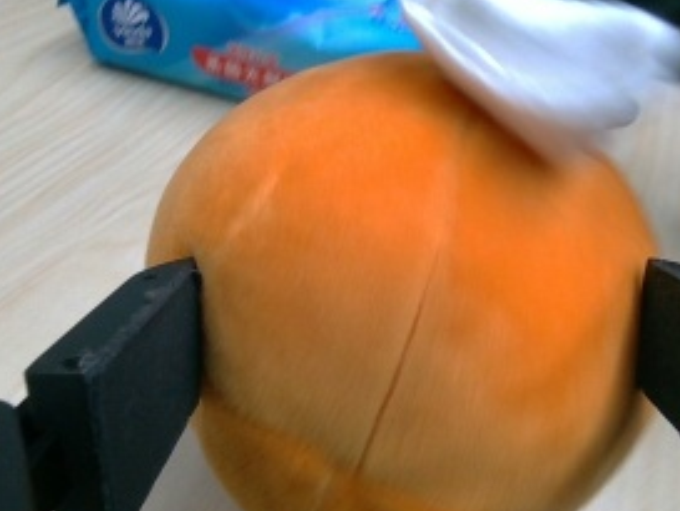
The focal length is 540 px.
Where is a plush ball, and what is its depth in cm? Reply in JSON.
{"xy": [419, 255], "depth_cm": 7.3}
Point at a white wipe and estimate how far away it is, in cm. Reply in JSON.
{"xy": [554, 56], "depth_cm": 8.0}
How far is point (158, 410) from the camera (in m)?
0.073
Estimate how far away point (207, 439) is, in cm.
8.8
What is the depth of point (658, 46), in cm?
7.6
